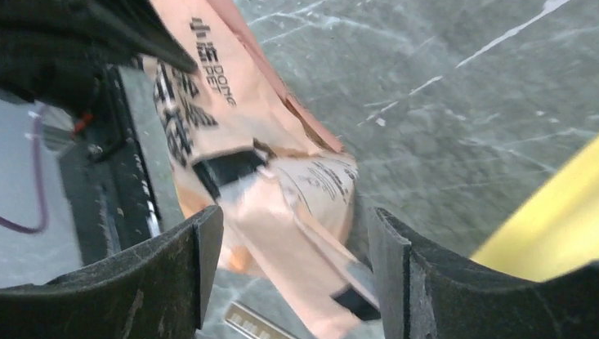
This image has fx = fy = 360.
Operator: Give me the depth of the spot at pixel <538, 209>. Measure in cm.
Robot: 18.2
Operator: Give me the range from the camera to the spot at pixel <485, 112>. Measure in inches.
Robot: 11.1
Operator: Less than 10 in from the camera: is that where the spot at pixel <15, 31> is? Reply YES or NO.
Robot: YES
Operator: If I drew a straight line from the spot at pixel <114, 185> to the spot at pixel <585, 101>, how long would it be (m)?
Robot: 0.473
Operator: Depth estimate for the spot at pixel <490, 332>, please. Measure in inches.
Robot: 2.1
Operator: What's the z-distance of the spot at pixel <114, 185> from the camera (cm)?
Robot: 43.0
